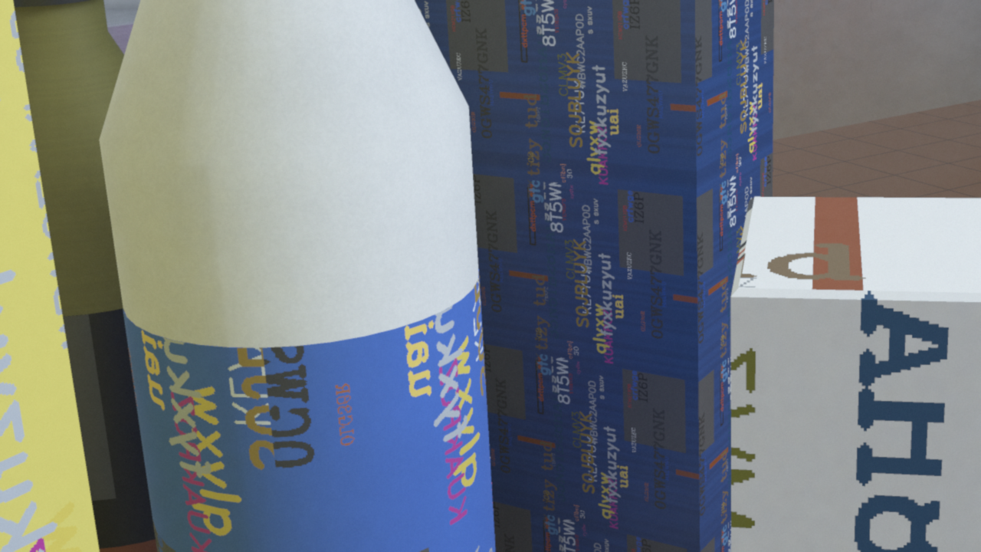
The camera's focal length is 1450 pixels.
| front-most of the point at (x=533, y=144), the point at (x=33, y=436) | The point at (x=33, y=436) |
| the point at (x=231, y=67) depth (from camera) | 26.7 cm |
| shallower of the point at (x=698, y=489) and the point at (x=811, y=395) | The point at (x=811, y=395) |
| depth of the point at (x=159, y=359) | 28.8 cm |
